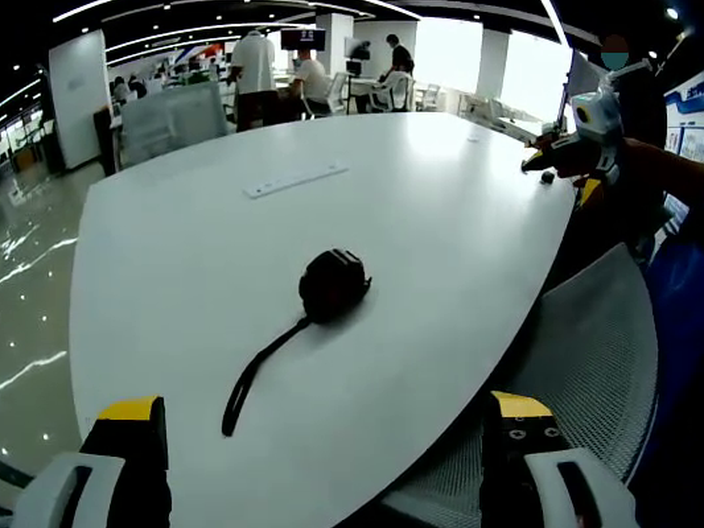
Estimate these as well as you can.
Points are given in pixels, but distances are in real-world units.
### dist the spot at 478,114 to the spot at 456,269?
roughly 520.1 cm

### How much is the distance from the spot at 407,147 to the spot at 527,265?
roughly 66.1 cm

### Is the camera more than 610 cm away from the spot at 478,114? True or false?
false

### How far is the spot at 501,259 from the spot at 443,77?
roughly 575.7 cm

